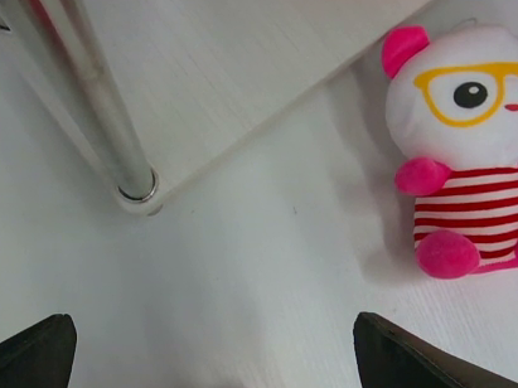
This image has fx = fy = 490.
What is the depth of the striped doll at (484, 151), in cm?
35.9
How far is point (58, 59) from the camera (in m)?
0.155
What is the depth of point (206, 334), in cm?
40.6
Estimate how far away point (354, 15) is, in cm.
36.5
